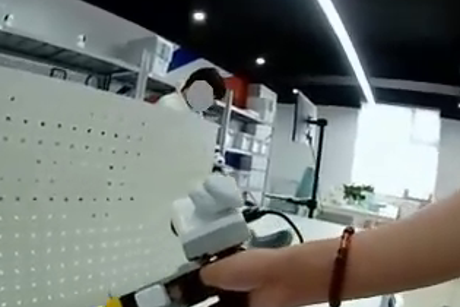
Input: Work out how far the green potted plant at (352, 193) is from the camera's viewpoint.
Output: 3.744 m
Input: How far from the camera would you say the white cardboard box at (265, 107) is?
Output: 4.876 m
